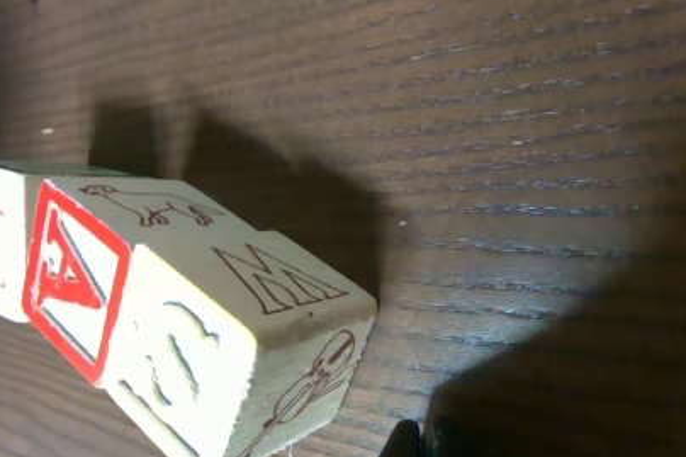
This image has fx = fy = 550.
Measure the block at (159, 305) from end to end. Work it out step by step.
Real span ≈ 6.5 cm
Edges: (36, 221), (327, 420)
Apparent span = √((327 − 36)² + (420 − 221)²) = 353 px
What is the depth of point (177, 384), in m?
0.087
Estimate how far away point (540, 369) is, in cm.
8.7
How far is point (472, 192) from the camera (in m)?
0.090
